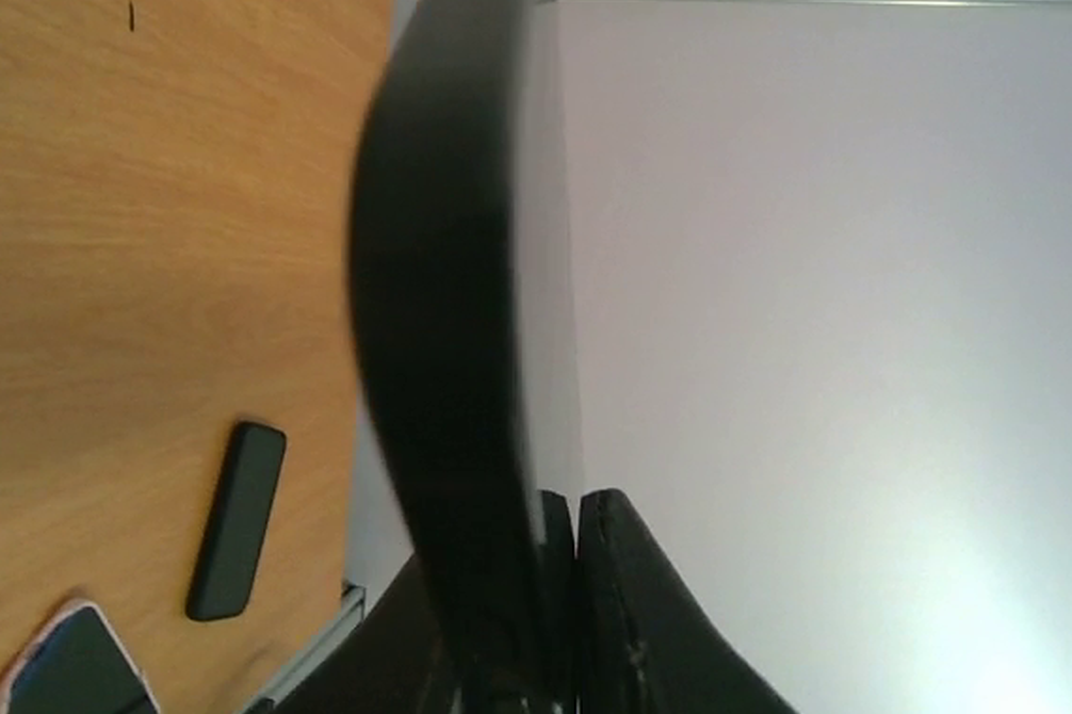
Prompt: Let me know the length of the dark phone near x=238, y=522.
Response: Approximately 0.15 m.

Prompt: If I'm looking through this camera, how far away is the dark phone near x=238, y=522?
Response: Looks like 0.58 m.

Prompt: So how far away from us is the bare phone near x=74, y=677 in this picture?
Response: 0.43 m.

Prompt: Not the pixel distance, the real one: how far is the dark phone near x=238, y=522 from the bare phone near x=74, y=677?
Response: About 0.16 m apart.

